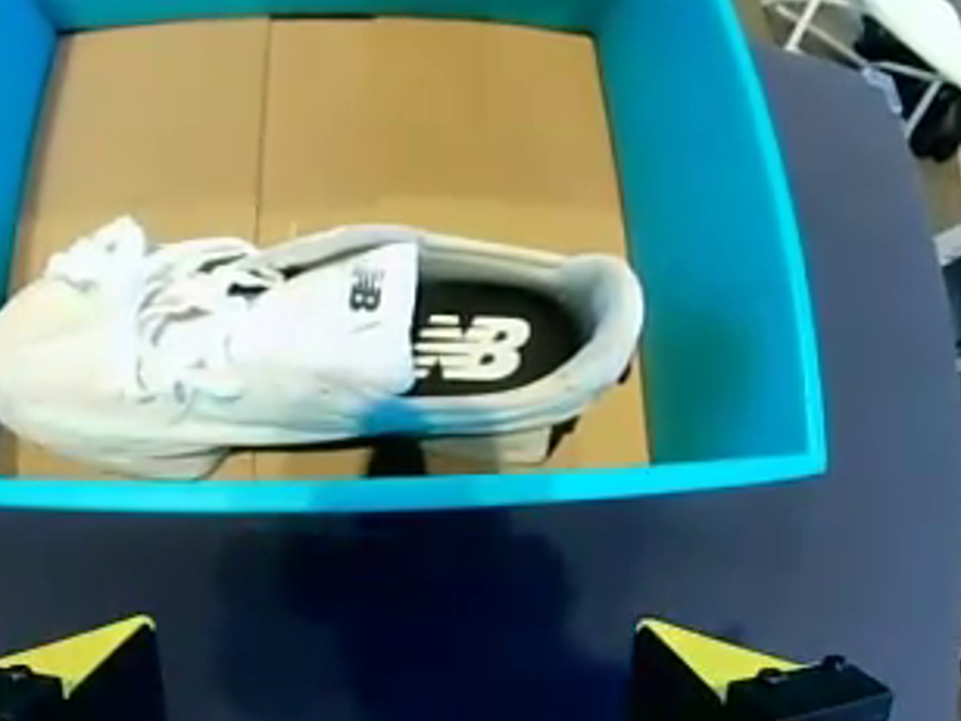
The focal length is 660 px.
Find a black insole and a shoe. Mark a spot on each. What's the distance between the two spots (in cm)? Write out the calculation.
Black insole: pixel (485, 341), depth ≈ 28.8 cm
Shoe: pixel (151, 360), depth ≈ 23.4 cm
Difference in the image plane ≈ 13.1 cm
Depth difference = 28.8 - 23.4 = 5.4 cm
Distance = √(difference in the image plane² + depth difference²) = √(13.1² + 5.4²) = 14.2 cm
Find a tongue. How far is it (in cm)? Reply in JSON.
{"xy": [332, 319], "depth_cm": 21.7}
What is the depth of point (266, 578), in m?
0.31
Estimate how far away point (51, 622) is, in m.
0.30
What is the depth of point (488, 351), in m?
0.29
